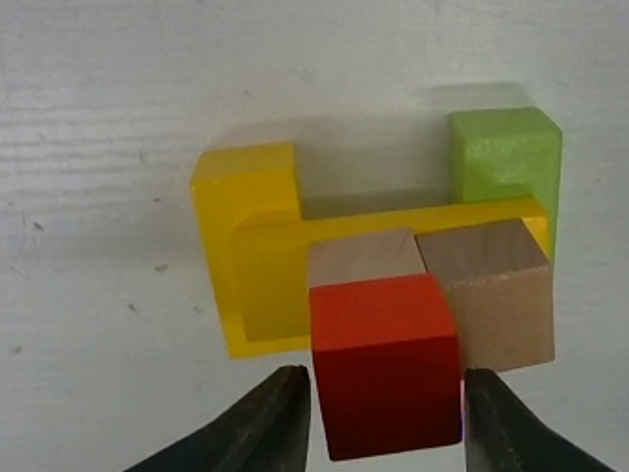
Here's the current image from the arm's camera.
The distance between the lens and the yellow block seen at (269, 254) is 167 millimetres.
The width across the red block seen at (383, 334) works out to 25 millimetres.
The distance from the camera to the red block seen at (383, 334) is 127 millimetres.
